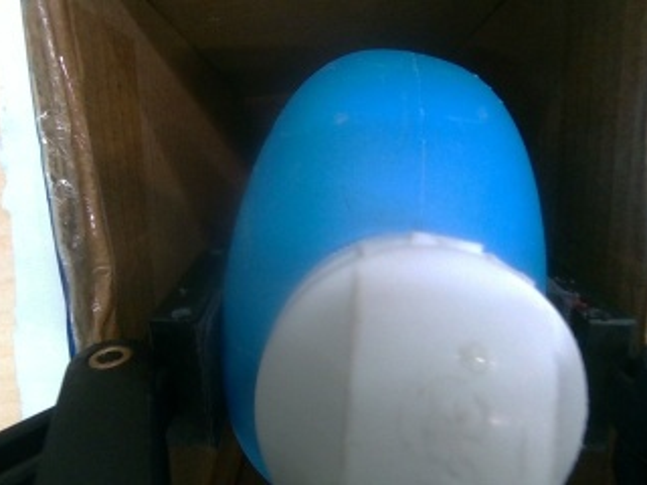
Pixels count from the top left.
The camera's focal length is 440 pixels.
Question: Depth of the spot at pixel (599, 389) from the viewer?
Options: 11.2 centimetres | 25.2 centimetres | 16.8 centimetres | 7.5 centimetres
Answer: 7.5 centimetres

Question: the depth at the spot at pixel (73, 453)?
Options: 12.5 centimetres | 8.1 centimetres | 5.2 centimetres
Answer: 5.2 centimetres

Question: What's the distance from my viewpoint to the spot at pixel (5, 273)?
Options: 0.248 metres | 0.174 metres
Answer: 0.248 metres

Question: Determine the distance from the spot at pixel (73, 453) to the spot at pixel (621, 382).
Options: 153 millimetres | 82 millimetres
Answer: 82 millimetres

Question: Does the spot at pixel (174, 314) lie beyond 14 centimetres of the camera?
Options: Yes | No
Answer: No

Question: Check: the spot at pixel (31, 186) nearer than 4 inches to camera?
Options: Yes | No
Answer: No

